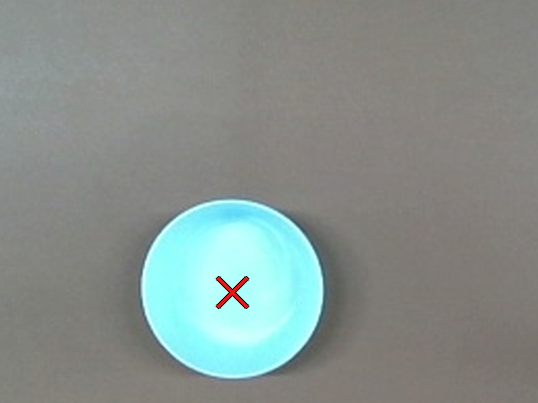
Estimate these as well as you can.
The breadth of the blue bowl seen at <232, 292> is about 12.3 centimetres.
